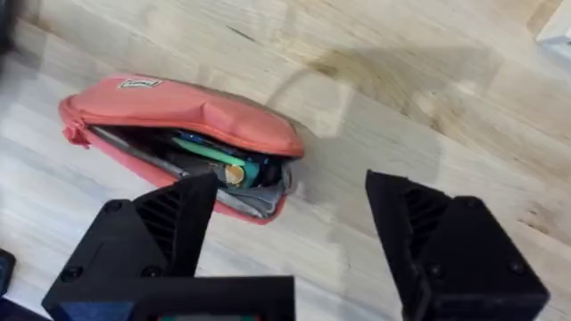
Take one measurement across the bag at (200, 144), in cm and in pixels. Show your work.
True size ~ 21.7 cm
Opposite edges: (76, 95), (290, 180)
Apparent size = sqrt((290 - 76)**2 + (180 - 95)**2) = 230 px
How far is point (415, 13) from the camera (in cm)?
31.7
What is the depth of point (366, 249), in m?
0.38
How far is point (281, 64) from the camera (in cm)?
33.9
